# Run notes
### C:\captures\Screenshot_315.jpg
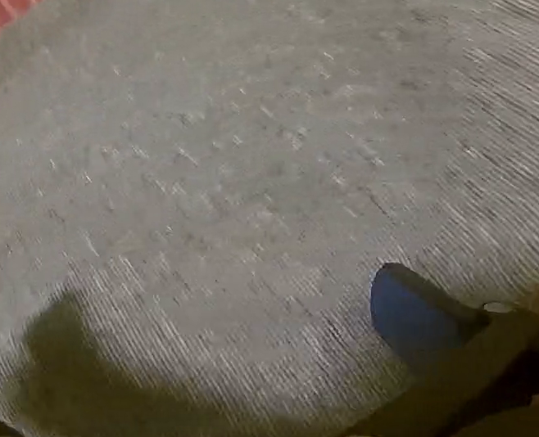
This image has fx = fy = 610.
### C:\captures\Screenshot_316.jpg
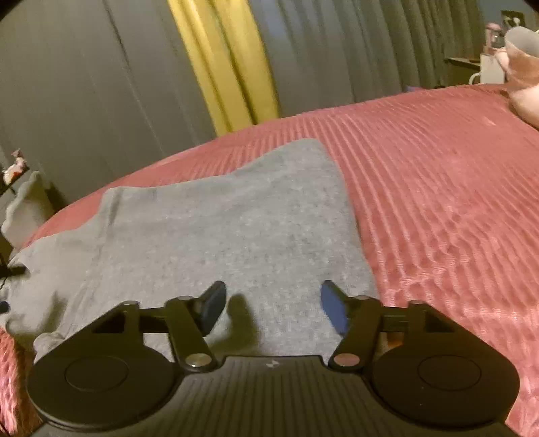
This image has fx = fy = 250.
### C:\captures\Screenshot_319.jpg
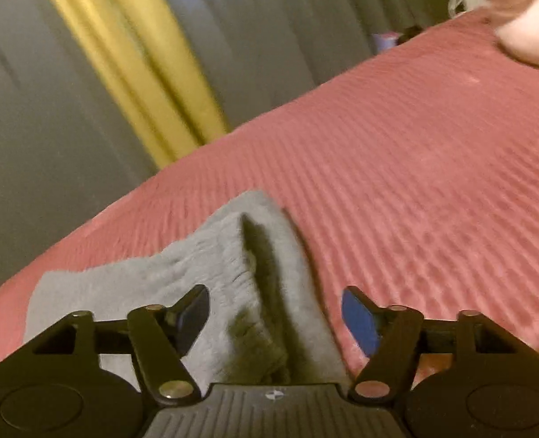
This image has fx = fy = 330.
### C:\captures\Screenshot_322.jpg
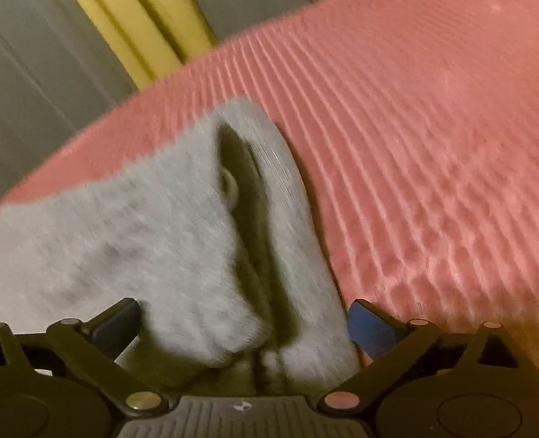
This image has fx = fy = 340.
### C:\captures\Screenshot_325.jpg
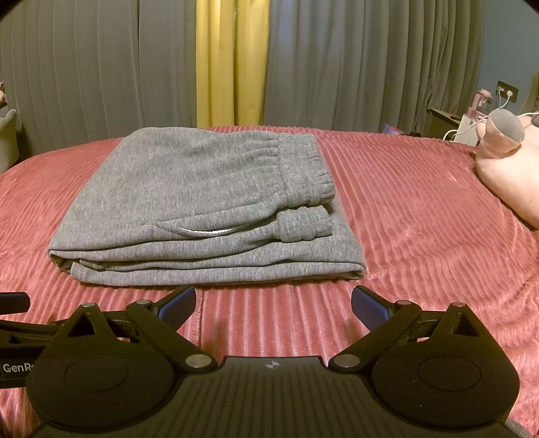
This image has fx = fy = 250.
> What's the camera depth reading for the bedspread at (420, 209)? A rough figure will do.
approx. 32 cm
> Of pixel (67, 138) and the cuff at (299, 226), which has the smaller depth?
the cuff at (299, 226)
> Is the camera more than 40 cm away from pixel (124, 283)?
nope
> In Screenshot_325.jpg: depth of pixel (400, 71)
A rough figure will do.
approx. 103 cm
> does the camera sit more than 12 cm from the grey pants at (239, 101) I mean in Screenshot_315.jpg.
yep
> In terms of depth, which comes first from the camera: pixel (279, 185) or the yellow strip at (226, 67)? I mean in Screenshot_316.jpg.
pixel (279, 185)
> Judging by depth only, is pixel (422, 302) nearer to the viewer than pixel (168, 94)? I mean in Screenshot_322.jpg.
yep
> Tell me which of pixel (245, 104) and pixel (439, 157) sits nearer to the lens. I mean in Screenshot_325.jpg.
pixel (439, 157)
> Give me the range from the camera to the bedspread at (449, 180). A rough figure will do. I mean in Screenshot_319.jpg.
approx. 26 cm
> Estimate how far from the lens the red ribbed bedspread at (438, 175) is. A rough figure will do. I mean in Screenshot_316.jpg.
approx. 21 cm
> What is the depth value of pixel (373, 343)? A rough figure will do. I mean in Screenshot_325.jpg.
approx. 6 cm
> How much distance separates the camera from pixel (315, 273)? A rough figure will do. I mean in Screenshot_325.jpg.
approx. 21 cm
